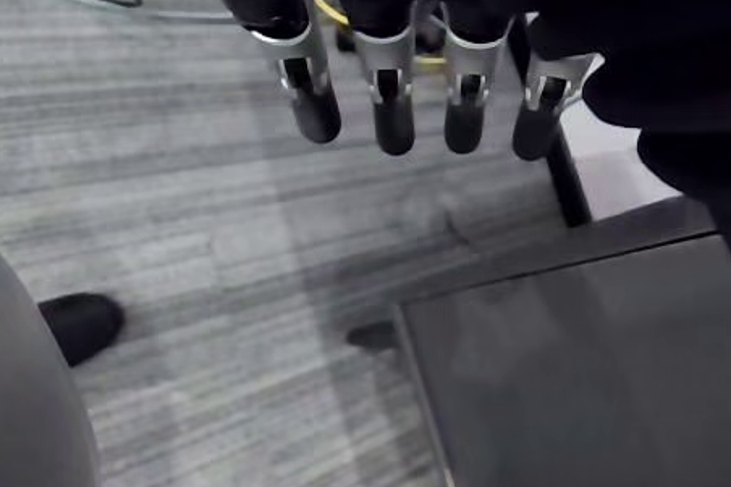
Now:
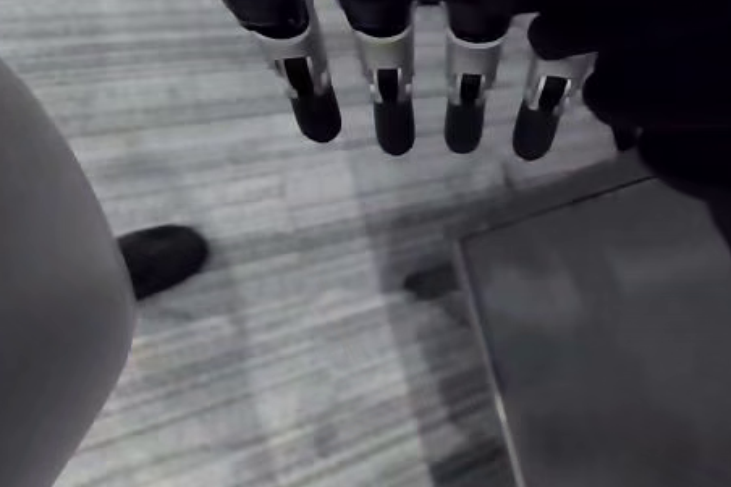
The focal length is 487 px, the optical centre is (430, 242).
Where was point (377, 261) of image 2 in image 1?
[317, 318]
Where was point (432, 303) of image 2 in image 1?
[377, 358]
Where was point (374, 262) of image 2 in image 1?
[314, 320]
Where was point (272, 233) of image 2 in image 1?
[199, 296]
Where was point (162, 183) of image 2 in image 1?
[71, 247]
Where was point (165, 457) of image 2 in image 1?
out of view
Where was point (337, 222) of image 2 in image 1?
[272, 279]
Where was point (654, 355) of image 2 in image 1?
[600, 440]
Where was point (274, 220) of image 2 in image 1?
[201, 281]
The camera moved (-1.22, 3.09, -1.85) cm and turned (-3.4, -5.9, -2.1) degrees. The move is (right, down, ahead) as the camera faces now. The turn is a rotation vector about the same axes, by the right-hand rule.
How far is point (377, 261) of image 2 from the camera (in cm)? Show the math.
Match in image 1: (317, 318)
Lens distortion: small
Corrected for the turn = (317, 318) rotated by (3.4, 5.9, 2.1) degrees = (367, 284)
Shift in y = 284 − 261 = 23 px
Pixels from centre = 284 − 242 = 42 px
Depth = (focal length × move down − pixels from centre × move ahead) ÷ shift = (487 × 3.09 − 42 × (-1.85)) ÷ 23 = (1504.83 − (-77.7)) ÷ 23 = 1582.53 ÷ 23 = 68.8 cm
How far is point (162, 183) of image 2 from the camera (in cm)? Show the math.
Match in image 1: (71, 247)
Lens distortion: small
Corrected for the turn = (71, 247) rotated by (3.4, 5.9, 2.1) degrees = (143, 207)
Shift in y = 207 − 183 = 24 px
Pixels from centre = 207 − 242 = -35 px
Depth = (focal length × move down − pixels from centre × move ahead) ÷ shift = (487 × 3.09 − (-35) × (-1.85)) ÷ 24 = (1504.83 − 64.75) ÷ 24 = 1440.08 ÷ 24 = 60.0 cm
